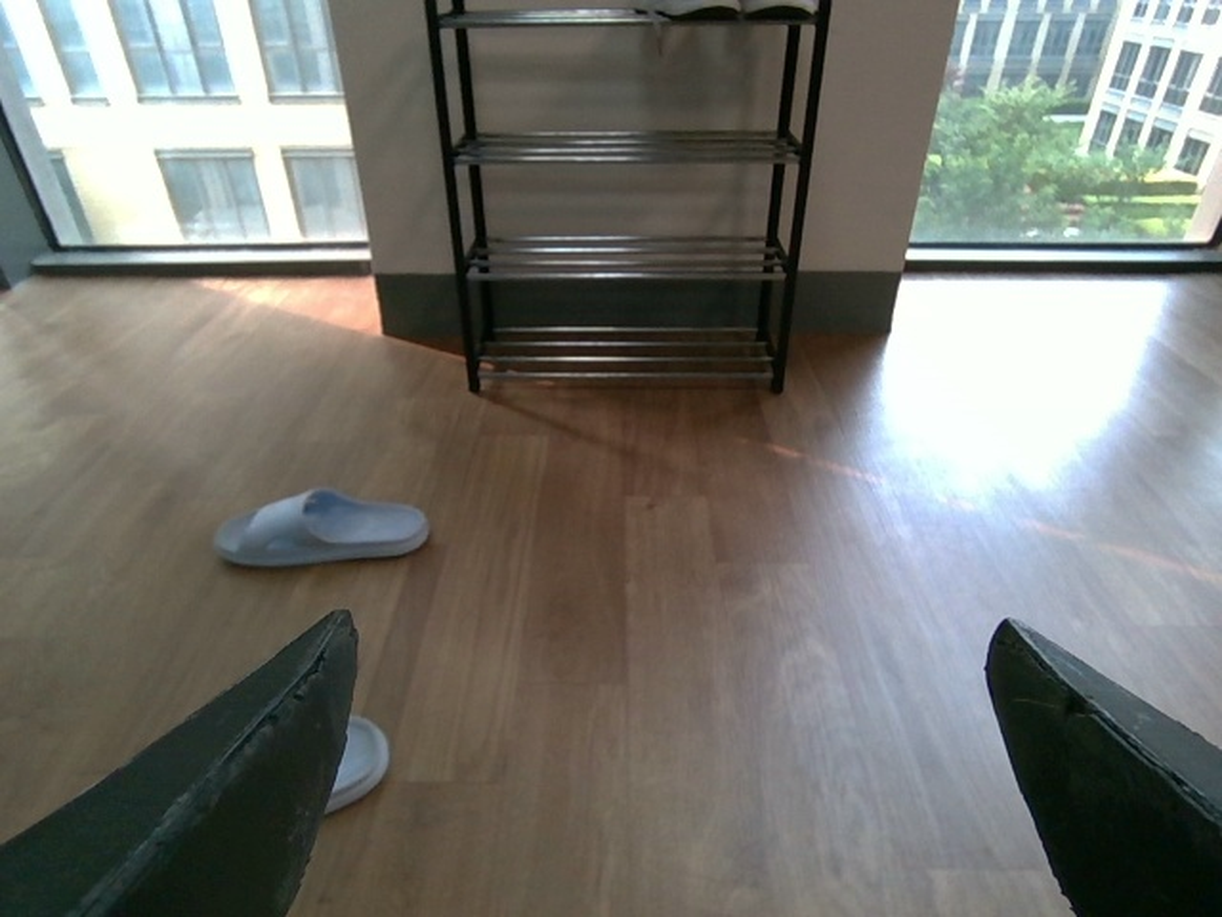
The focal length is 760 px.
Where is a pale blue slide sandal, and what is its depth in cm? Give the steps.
Location: (316, 526)
Endpoints: (217, 535), (424, 516)
Size in the image = √((424 - 217)² + (535 - 516)²) = 208 px
Actual size ≈ 24.3 cm
Depth = focal length · actual size / size in the image = 760 · 24.3 / 208 = 88.8 cm
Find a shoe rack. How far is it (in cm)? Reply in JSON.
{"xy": [749, 352], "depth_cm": 132.8}
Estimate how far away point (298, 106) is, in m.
1.558
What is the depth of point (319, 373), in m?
1.283
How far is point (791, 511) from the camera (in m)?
0.963
